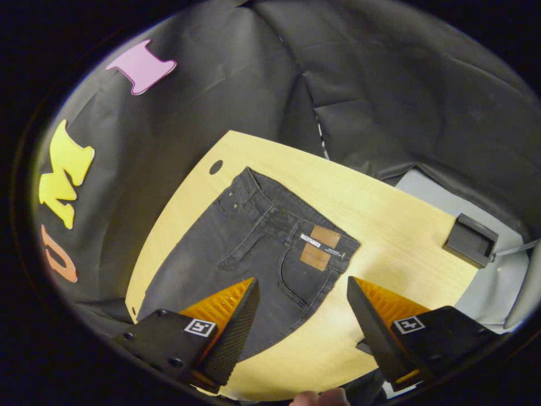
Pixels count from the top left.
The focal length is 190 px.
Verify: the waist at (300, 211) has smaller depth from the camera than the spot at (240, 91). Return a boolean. true
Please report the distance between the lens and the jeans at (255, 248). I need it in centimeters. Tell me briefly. Relative to the camera, the jeans at (255, 248) sits at a depth of 28 cm.
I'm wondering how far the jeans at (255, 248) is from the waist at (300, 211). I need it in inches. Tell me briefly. A string stretched from the waist at (300, 211) to the jeans at (255, 248) would measure 4 in.
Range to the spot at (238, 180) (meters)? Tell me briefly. The spot at (238, 180) has a depth from the camera of 0.39 m.
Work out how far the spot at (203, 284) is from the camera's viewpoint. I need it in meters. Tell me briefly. Along the camera's viewing axis, the spot at (203, 284) is 0.30 m out.
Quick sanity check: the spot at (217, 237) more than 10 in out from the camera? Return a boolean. true
